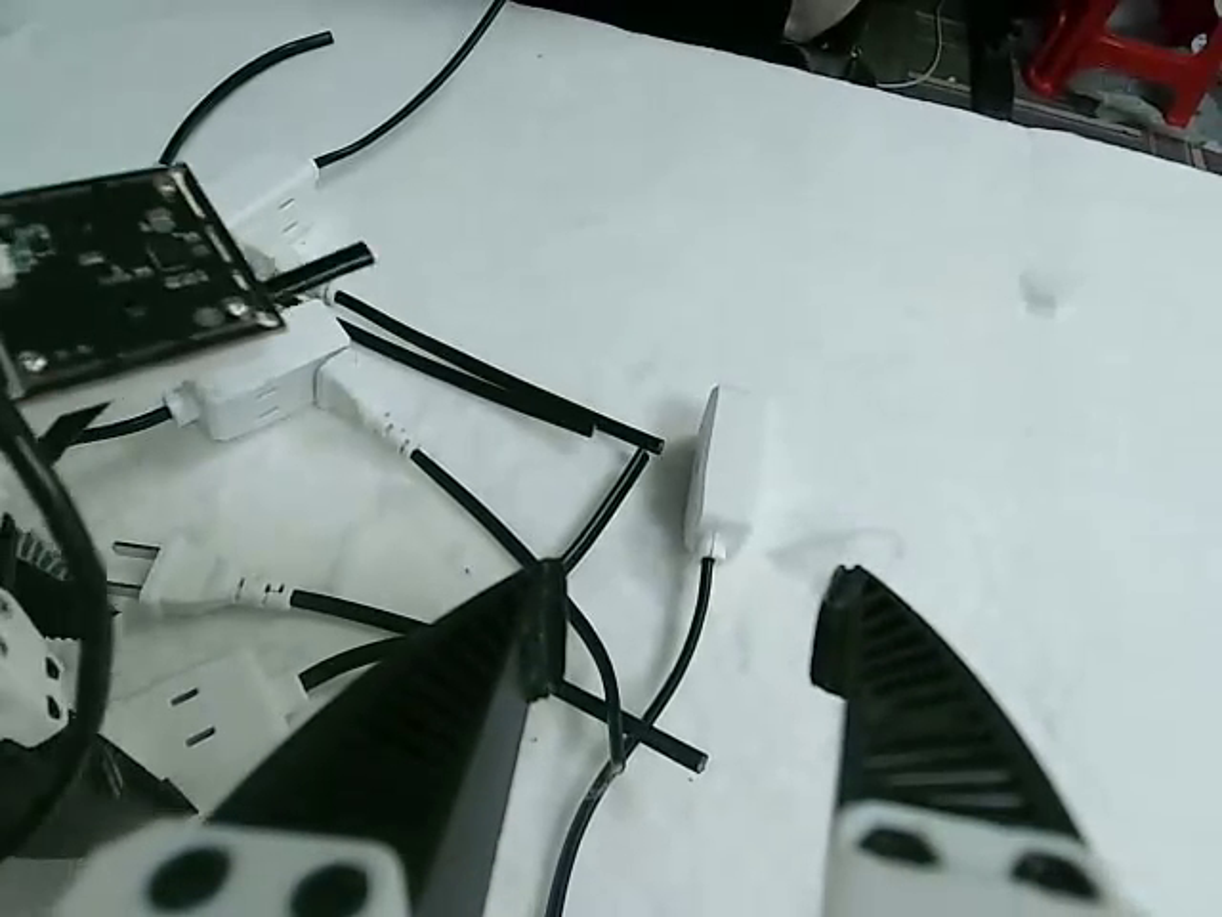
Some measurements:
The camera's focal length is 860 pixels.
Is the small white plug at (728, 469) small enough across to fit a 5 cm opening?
yes
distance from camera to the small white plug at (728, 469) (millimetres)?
The small white plug at (728, 469) is at a depth of 260 mm.
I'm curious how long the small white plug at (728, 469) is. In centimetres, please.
The length of the small white plug at (728, 469) is about 5.5 cm.
